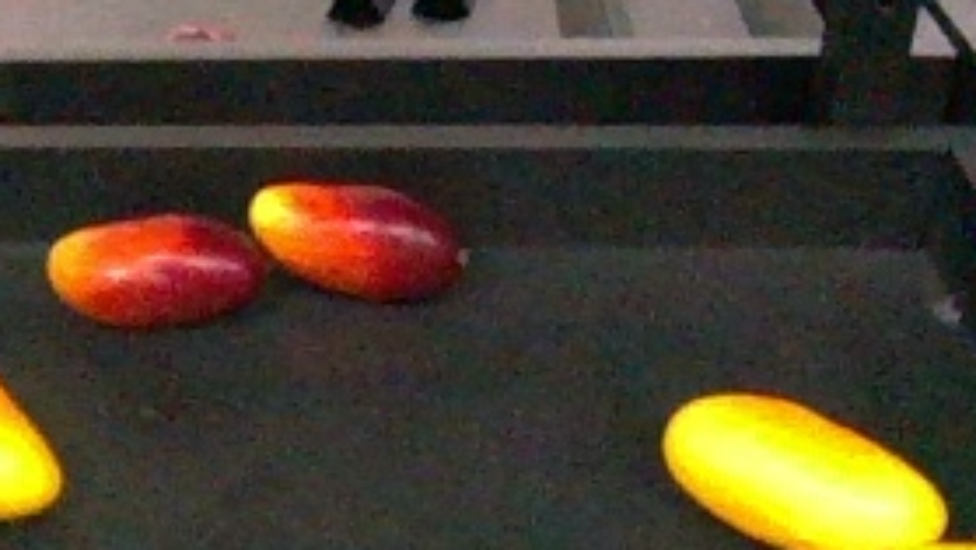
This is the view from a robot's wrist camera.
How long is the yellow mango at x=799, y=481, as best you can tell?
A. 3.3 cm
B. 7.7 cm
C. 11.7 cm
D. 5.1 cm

C

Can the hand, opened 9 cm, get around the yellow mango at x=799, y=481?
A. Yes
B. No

A

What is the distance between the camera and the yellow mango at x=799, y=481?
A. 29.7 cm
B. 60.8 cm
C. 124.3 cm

B

